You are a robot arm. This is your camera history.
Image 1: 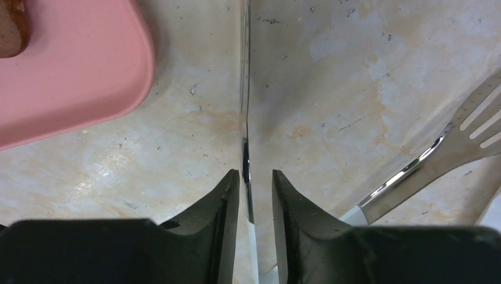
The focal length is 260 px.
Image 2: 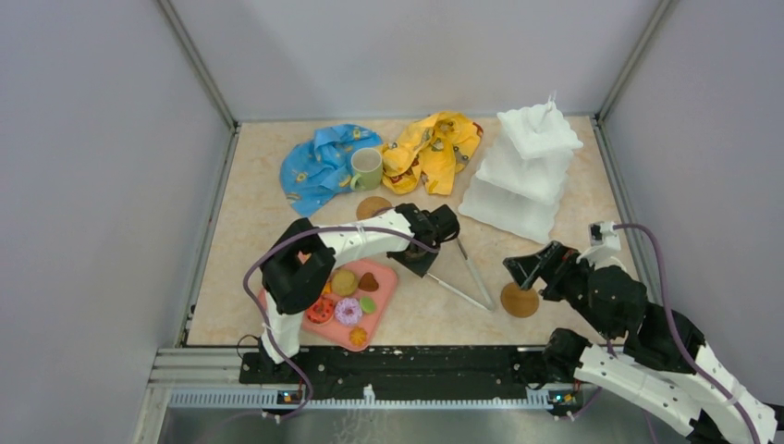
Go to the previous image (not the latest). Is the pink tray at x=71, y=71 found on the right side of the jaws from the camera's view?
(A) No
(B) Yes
A
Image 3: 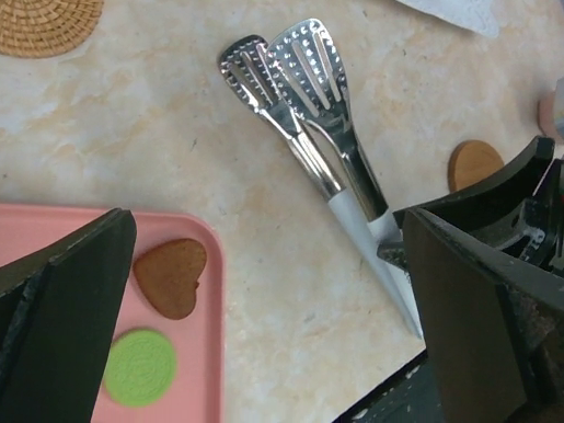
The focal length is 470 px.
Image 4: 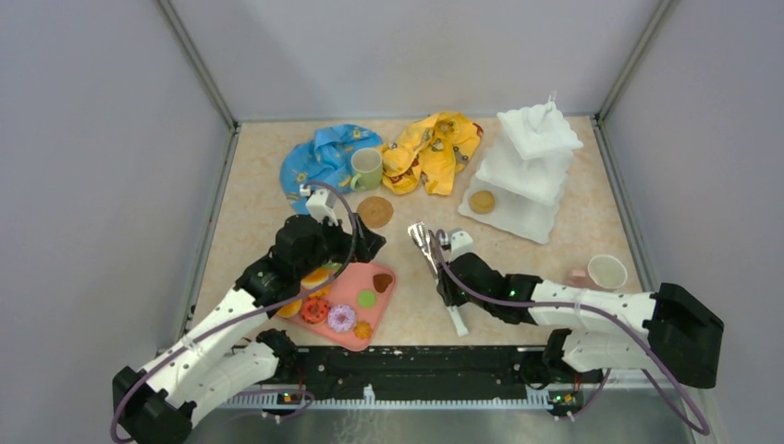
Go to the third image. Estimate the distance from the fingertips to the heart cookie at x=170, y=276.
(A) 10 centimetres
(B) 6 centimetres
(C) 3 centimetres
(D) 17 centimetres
D
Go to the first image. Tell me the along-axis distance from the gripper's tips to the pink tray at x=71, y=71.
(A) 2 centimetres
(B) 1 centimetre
A
